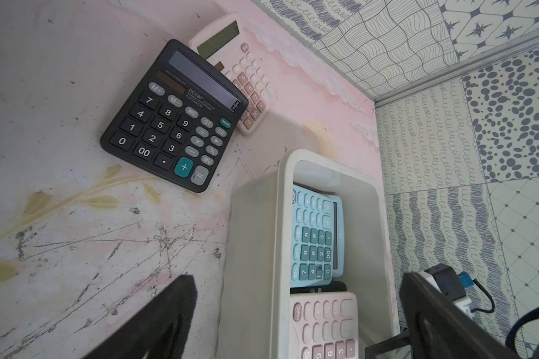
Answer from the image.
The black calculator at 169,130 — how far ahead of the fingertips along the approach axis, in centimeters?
18.7
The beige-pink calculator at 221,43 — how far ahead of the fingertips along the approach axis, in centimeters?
30.0
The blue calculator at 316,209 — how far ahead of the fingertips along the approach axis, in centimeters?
19.7
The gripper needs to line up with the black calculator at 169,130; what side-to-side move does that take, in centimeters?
left: 15.4
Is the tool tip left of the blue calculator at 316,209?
yes
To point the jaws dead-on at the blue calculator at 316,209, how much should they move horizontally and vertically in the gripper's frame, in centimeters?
right: 2.7; down: 11.5
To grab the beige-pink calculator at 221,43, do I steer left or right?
left
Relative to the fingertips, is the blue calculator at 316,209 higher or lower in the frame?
higher
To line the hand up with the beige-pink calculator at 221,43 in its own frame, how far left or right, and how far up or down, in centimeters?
left: 11.3; up: 9.0
